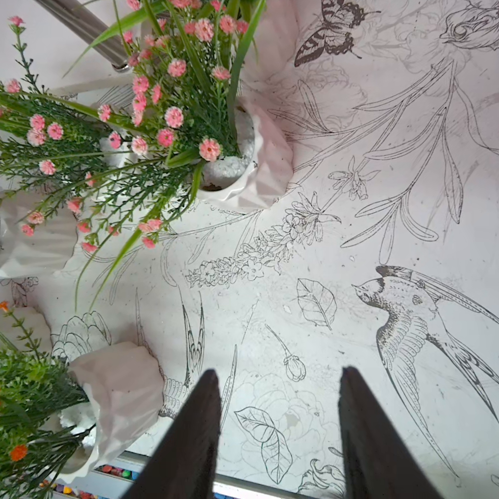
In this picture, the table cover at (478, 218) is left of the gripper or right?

right

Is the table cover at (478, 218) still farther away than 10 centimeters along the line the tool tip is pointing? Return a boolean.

true

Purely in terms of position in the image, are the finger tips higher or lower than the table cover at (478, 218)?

lower

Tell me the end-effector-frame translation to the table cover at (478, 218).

right by 16.4 centimeters / down by 4.6 centimeters / forward by 17.8 centimeters

